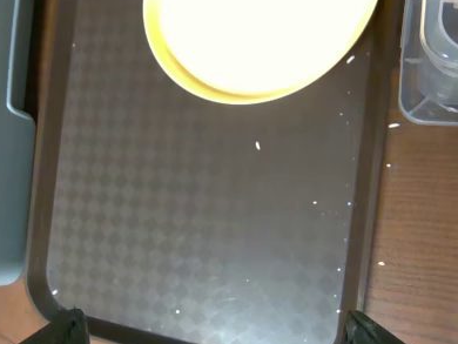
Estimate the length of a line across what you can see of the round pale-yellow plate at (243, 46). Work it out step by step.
True span ≈ 15.6 cm
Edges: (152, 49), (349, 49)
Apparent span = 349 - 152 = 197 px
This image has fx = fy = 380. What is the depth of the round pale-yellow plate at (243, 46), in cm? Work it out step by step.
Depth = focal length · true span / apparent span = 380 · 15.6 / 197 = 30.1 cm
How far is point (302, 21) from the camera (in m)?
0.289
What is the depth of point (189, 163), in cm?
32.3
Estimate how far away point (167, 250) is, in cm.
32.8
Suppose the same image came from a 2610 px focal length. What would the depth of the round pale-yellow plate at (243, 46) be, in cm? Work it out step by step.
Depth = focal length · true span / apparent span = 2610 · 15.6 / 197 = 206.7 cm
